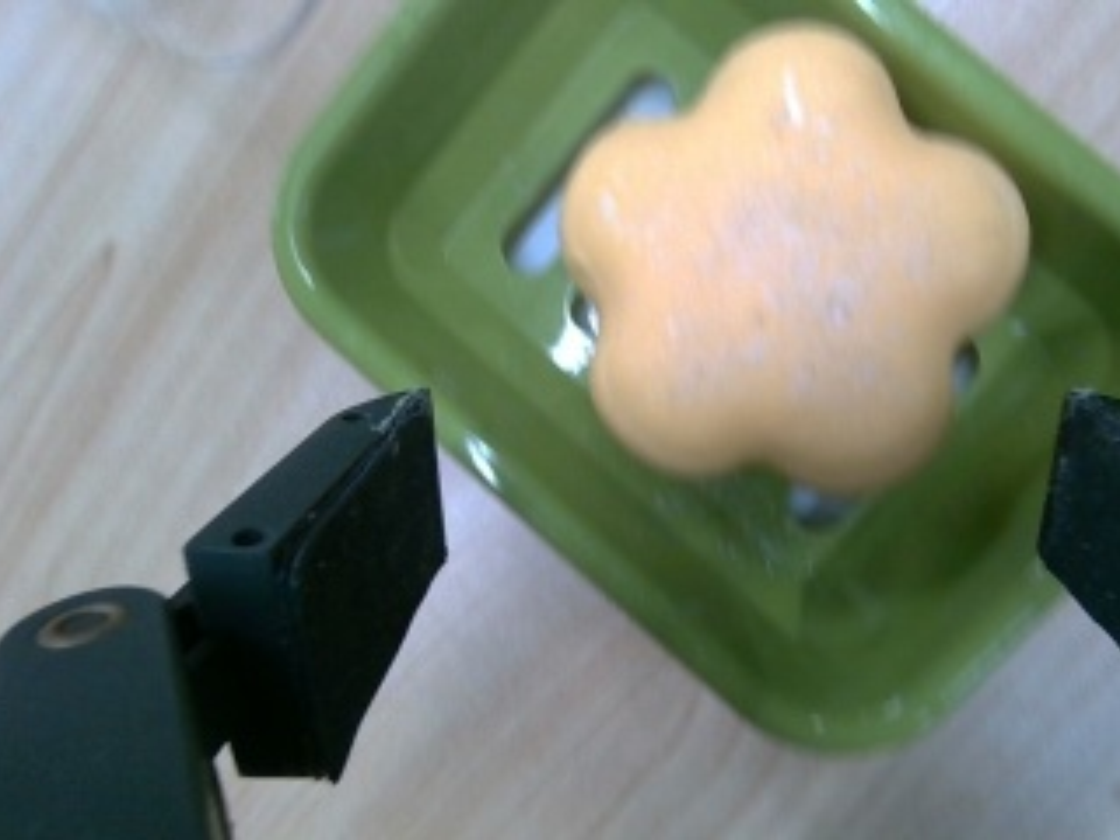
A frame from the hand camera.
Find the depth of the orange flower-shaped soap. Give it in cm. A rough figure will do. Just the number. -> 9
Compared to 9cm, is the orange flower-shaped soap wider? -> No
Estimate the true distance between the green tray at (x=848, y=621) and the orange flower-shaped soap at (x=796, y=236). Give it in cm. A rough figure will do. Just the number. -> 7
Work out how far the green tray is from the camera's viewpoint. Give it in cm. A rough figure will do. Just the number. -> 13
